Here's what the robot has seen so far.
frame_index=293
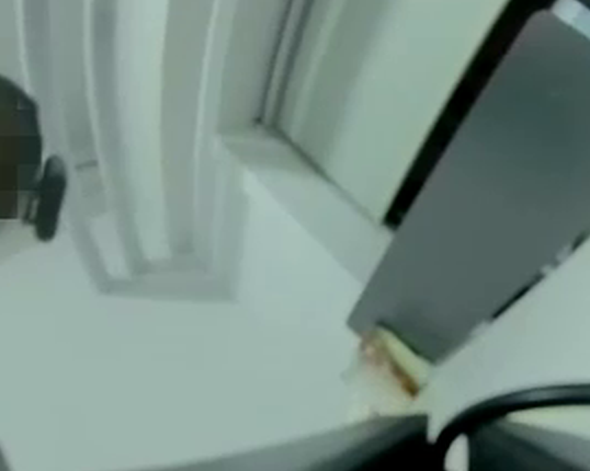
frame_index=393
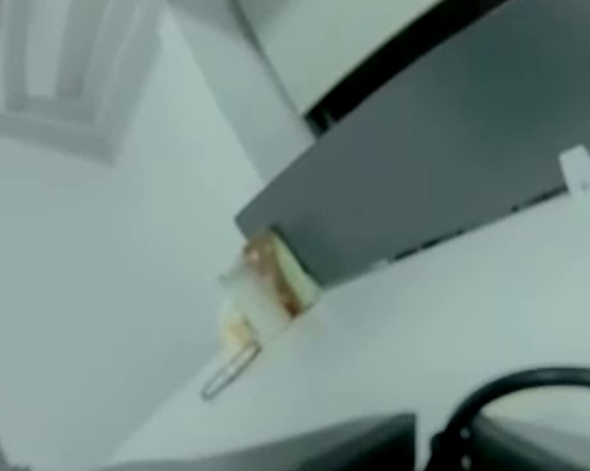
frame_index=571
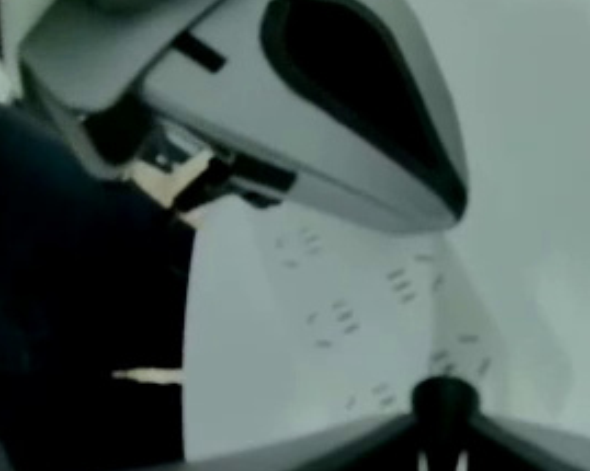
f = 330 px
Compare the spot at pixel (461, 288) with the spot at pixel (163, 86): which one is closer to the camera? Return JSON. {"value": "spot at pixel (163, 86)"}
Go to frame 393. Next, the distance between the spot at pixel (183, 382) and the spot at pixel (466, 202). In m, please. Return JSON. {"value_m": 1.27}
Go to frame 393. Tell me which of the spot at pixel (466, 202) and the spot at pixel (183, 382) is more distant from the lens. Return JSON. {"value": "spot at pixel (183, 382)"}
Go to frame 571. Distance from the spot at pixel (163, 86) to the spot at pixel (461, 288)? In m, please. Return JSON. {"value_m": 0.15}
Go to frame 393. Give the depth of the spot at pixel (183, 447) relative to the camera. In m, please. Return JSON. {"value_m": 0.46}
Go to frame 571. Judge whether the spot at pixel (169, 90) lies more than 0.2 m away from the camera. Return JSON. {"value": false}
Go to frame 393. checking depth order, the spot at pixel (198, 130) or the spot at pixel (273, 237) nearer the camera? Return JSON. {"value": "spot at pixel (273, 237)"}
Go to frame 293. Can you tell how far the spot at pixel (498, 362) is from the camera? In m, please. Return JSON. {"value_m": 0.32}
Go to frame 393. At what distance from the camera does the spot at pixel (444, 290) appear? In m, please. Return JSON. {"value_m": 0.34}
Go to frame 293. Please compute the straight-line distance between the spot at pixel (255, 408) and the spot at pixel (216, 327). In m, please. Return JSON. {"value_m": 0.43}
